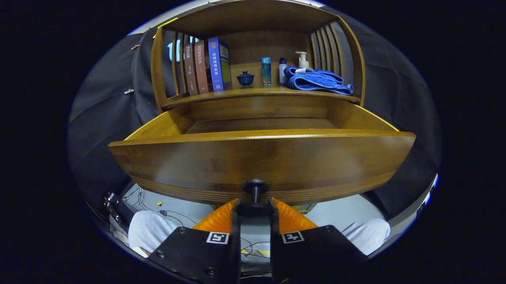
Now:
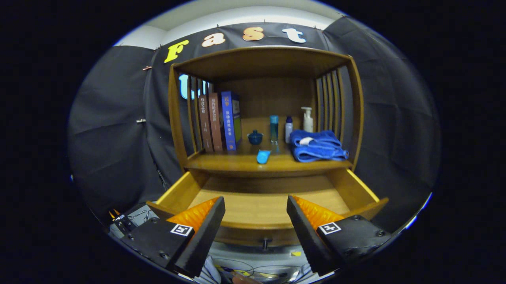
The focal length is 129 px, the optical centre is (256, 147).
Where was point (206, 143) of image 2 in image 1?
[190, 85]
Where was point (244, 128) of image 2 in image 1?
[234, 72]
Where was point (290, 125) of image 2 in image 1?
[284, 66]
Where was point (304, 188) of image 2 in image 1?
[305, 126]
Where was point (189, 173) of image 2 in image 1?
[167, 113]
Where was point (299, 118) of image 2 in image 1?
[294, 62]
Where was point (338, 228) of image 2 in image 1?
on the gripper
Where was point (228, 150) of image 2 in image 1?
[214, 90]
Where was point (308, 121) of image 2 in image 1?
[304, 64]
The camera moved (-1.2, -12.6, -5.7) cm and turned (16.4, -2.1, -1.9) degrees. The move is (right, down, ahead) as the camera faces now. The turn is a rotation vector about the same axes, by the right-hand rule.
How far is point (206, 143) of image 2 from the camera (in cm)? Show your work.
In image 1: (190, 85)
Lens distortion: too large to triangulate
Depth by eye ≈ 51.2 cm
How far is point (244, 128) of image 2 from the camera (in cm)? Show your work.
In image 1: (234, 72)
Lens distortion: too large to triangulate
Depth by eye ≈ 67.4 cm
